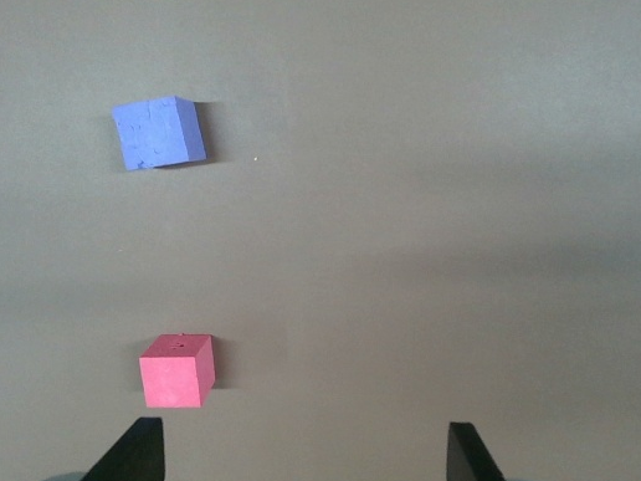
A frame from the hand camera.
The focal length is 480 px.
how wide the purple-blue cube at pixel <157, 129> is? That'd be about 7.5 centimetres.
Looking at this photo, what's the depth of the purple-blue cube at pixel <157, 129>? The camera is 44.5 centimetres from the purple-blue cube at pixel <157, 129>.
